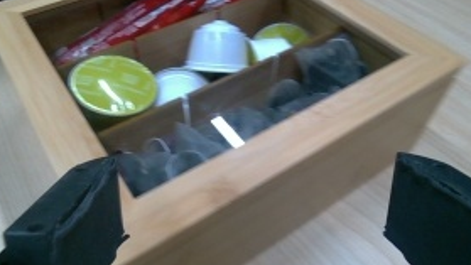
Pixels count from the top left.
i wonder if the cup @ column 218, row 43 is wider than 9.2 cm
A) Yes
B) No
B
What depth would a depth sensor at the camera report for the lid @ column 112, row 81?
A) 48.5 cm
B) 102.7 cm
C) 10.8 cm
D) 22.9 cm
D
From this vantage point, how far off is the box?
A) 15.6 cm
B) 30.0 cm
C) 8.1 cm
A
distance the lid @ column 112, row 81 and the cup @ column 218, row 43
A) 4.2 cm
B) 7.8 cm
B
